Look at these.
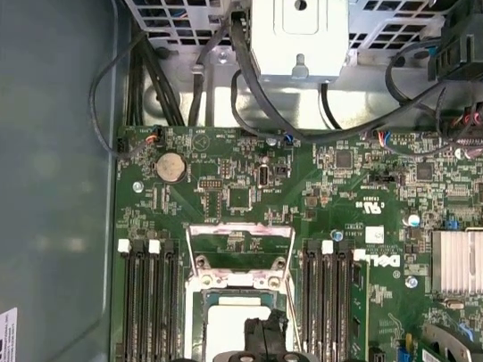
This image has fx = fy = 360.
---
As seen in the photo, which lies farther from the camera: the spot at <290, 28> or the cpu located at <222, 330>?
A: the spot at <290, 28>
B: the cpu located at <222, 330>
B: the cpu located at <222, 330>
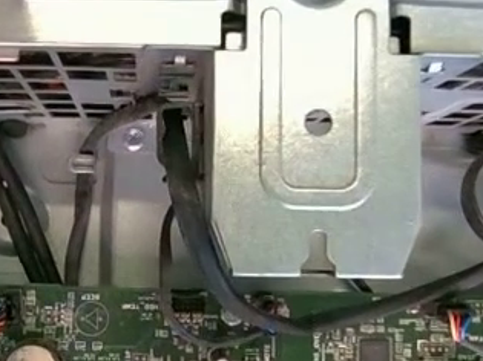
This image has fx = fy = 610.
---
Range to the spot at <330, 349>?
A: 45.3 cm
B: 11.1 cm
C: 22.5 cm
C: 22.5 cm
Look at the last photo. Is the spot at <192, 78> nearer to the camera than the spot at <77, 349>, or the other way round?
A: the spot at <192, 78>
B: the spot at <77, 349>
A: the spot at <192, 78>
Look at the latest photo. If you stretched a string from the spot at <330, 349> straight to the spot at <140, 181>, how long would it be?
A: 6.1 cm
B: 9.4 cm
B: 9.4 cm
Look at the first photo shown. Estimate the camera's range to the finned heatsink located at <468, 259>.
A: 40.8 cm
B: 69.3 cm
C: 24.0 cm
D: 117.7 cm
C: 24.0 cm
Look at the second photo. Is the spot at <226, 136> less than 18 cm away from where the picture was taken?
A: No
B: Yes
B: Yes
